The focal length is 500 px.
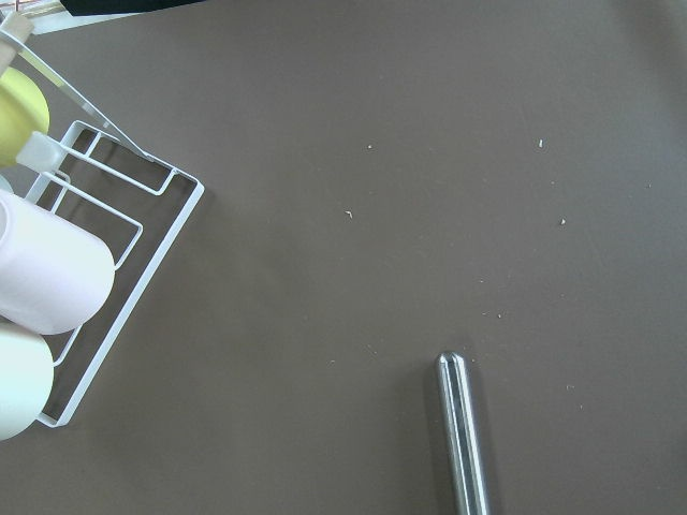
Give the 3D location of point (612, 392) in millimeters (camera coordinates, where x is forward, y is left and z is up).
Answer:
(385, -207, -102)

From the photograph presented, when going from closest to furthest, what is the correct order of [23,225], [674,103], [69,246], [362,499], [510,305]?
[23,225] < [69,246] < [362,499] < [510,305] < [674,103]

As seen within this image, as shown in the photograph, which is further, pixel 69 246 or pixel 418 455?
pixel 418 455

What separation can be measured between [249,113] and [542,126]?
0.258 metres

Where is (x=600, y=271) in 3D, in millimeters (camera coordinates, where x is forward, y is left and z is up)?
(405, -208, -9)

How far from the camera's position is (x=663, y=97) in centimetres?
43.3

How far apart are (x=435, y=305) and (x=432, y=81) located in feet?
0.660

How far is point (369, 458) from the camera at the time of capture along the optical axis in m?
0.384

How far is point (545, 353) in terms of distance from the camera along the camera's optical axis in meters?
0.394

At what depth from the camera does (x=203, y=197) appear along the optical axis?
0.434m

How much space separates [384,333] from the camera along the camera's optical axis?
40.3 cm

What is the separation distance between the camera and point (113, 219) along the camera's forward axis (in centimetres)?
43.3

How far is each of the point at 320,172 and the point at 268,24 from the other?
15.6 centimetres

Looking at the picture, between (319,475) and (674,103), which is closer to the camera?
(319,475)

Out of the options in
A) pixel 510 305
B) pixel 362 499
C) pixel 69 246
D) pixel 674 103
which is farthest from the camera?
pixel 674 103

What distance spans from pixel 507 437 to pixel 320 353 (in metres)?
0.158

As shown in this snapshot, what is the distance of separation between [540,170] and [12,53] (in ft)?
1.279

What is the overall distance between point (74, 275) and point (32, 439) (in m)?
0.181

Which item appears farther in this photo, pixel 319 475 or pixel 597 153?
pixel 597 153

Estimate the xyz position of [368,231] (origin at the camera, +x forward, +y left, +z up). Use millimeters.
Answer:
(421, -21, 25)

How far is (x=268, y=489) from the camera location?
0.383m

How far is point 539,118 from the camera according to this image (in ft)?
1.425

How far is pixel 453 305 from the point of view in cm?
40.5
